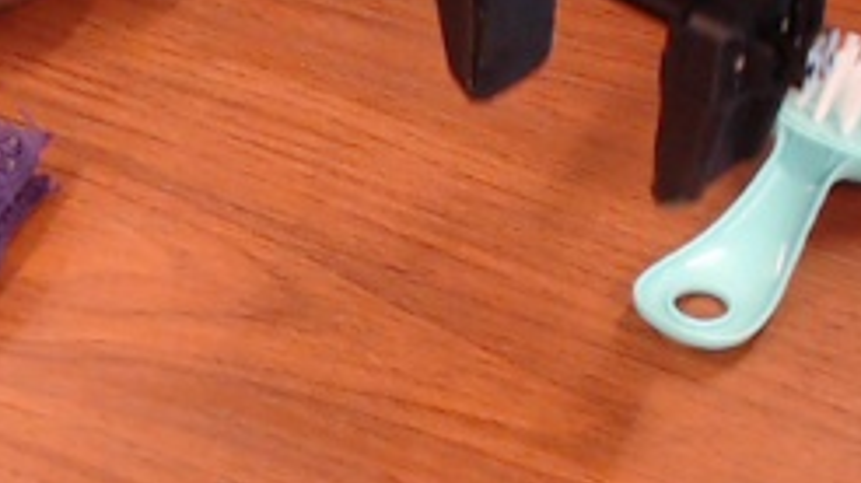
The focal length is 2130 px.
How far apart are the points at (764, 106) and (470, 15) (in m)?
0.066
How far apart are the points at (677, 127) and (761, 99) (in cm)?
2.4
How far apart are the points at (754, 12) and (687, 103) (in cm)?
2.3
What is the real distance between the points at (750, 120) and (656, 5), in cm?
3.5
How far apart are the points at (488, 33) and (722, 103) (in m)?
0.069
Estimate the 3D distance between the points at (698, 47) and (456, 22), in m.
0.069
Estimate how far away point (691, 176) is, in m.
0.432
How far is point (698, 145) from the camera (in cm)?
42.5
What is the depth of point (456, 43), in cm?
46.7
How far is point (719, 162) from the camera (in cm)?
44.3
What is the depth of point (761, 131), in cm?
44.3
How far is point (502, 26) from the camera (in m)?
0.469
